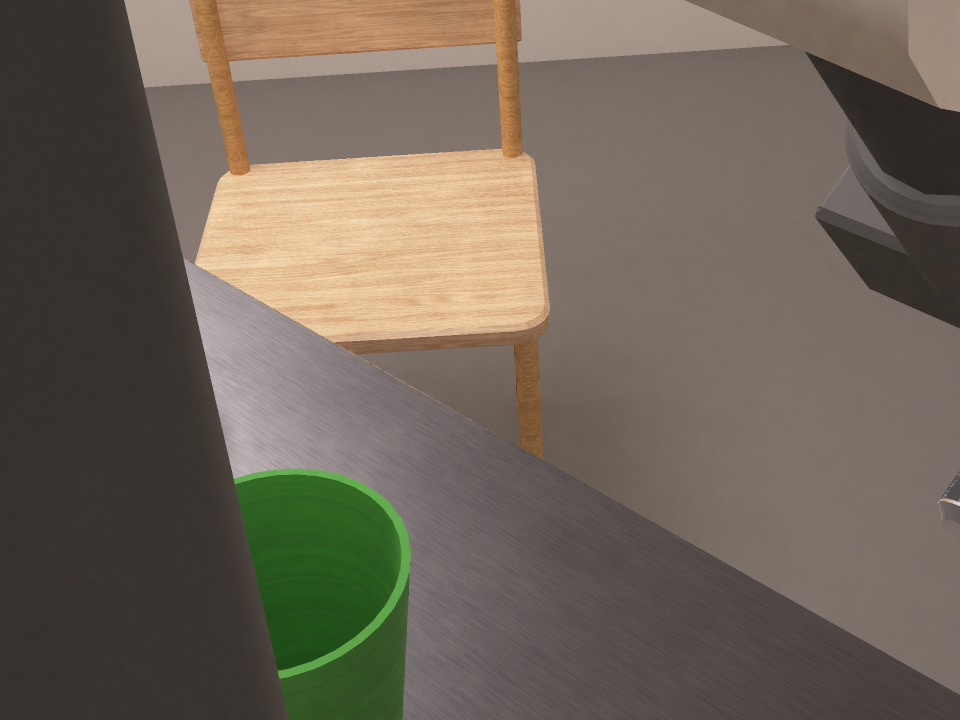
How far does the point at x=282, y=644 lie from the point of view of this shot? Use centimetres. 47.7 centimeters
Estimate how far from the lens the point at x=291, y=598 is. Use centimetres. 46.8 centimeters
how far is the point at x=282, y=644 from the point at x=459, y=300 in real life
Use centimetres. 102.7 centimeters
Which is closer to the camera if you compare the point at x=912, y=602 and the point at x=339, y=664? the point at x=339, y=664
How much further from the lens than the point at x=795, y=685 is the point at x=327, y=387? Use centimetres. 15.8 centimeters
